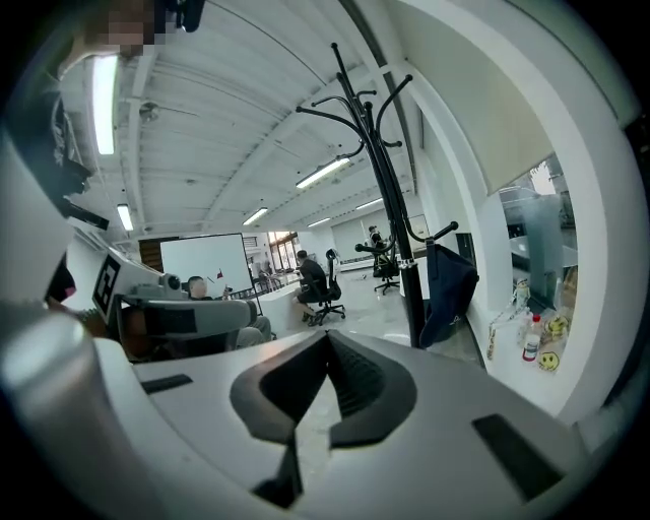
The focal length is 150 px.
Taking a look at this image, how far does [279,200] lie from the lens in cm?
405.1

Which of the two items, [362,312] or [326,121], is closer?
[326,121]

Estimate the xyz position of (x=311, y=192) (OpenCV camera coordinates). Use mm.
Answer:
(-406, -1781, 4020)

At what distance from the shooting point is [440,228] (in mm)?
2197

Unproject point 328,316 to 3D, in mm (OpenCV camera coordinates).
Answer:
(45, 1064, 2642)

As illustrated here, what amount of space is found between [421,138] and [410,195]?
2.614 metres

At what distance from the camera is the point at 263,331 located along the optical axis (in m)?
1.537

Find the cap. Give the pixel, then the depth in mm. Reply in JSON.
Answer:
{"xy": [445, 288], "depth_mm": 288}

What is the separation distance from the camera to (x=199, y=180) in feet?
7.168

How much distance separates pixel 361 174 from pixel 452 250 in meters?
2.632

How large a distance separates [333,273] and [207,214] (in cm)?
381.4

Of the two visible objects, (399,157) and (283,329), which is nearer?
(283,329)

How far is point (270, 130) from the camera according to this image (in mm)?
1738

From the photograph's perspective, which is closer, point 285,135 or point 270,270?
point 285,135

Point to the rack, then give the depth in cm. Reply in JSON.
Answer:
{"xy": [391, 202], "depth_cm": 38.9}

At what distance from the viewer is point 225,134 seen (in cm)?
151.8

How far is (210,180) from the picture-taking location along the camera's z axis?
2.332 m

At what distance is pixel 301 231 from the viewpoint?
423.0 cm

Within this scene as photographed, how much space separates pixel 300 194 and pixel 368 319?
11.709 feet
